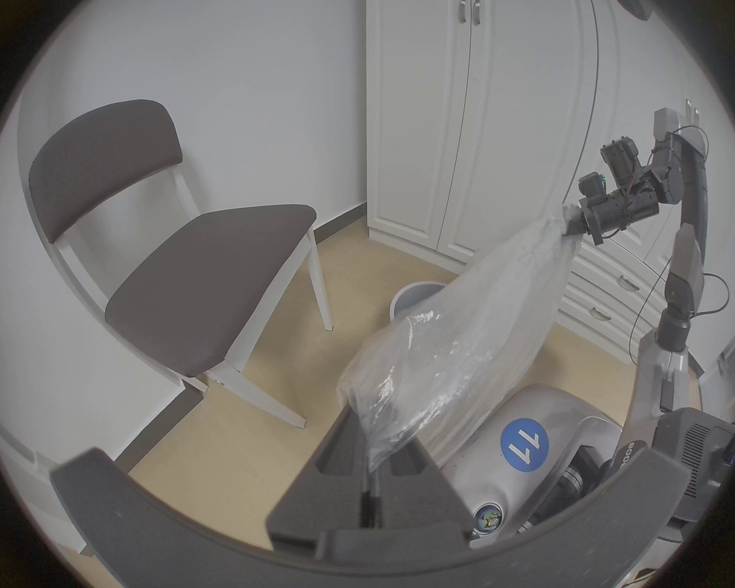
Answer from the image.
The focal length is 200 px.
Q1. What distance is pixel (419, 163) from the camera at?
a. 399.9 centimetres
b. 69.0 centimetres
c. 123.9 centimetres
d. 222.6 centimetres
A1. b.

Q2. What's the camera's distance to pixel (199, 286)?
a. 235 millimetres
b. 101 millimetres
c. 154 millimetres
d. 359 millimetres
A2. a.

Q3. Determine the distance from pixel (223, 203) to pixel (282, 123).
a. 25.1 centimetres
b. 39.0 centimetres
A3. b.

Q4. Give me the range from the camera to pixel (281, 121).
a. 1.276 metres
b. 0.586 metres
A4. b.

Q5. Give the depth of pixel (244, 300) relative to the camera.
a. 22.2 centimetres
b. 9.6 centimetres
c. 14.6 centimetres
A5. a.

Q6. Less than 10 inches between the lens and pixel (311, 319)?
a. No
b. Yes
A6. a.

